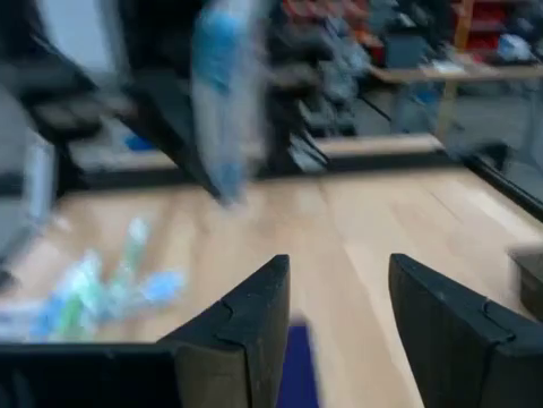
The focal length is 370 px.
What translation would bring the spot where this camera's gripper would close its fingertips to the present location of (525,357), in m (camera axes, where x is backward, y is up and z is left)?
(0.060, -0.002, -0.015)

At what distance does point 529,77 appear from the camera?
2161mm

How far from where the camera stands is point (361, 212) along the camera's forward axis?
0.555 meters

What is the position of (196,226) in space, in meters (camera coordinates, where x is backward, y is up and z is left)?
(-0.542, -0.032, 0.107)

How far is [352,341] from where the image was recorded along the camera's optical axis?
0.344 meters

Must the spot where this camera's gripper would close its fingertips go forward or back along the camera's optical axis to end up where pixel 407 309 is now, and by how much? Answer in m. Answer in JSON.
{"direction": "back", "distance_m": 0.020}

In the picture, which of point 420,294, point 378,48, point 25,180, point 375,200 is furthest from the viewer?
point 378,48

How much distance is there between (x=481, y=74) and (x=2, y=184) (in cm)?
237.3

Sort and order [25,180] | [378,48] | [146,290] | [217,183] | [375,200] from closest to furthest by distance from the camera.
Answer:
[217,183] < [146,290] < [375,200] < [25,180] < [378,48]

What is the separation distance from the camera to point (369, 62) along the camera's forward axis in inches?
84.33

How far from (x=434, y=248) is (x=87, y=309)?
411 millimetres

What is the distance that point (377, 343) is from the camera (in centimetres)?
33.9

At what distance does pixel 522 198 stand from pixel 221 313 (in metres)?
0.623

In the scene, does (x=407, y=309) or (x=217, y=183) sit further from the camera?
(x=217, y=183)

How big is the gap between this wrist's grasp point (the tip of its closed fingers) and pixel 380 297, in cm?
31.4

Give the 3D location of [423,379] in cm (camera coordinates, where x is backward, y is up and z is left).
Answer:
(-8.0, -4.0, -3.4)

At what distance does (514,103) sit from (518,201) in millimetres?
4627

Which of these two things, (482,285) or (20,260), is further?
(20,260)

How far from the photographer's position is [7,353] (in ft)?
0.122

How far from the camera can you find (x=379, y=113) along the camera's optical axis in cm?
369.1

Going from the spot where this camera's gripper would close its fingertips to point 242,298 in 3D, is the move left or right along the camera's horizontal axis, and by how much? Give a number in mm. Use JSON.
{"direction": "left", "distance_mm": 26}

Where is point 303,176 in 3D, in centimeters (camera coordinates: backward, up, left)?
(-67.2, 5.1, -6.0)

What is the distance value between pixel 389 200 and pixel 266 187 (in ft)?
0.693

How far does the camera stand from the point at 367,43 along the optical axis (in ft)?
6.898

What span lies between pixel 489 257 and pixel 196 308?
14.16 inches

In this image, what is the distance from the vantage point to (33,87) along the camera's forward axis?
21.4cm

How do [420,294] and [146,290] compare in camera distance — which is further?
[146,290]
